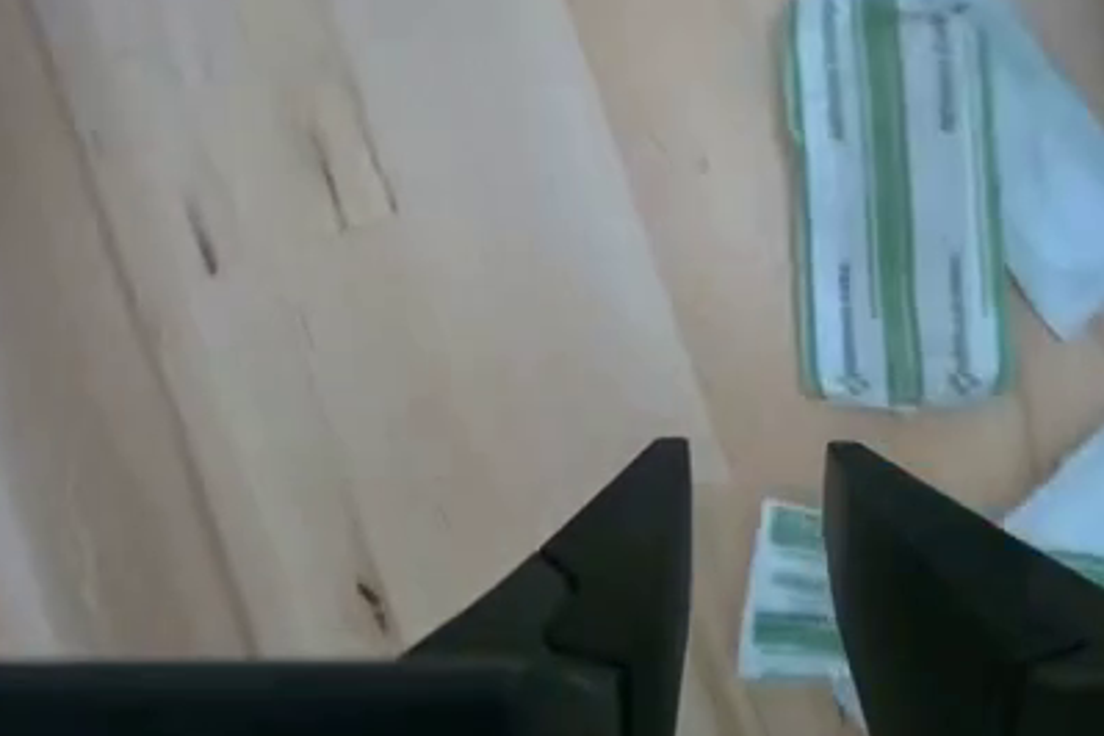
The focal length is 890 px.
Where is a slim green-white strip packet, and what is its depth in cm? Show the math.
Position in the image: (889, 73)
Edge pixels: (797, 204), (996, 193)
Size in the image = √((996 - 797)² + (204 - 193)²) = 199 px
Actual size ≈ 4.1 cm
Depth = focal length × actual size / size in the image = 890 × 4.1 / 199 = 18.3 cm
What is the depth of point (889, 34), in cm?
18.3
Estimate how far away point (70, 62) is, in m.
0.18
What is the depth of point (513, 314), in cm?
18.1
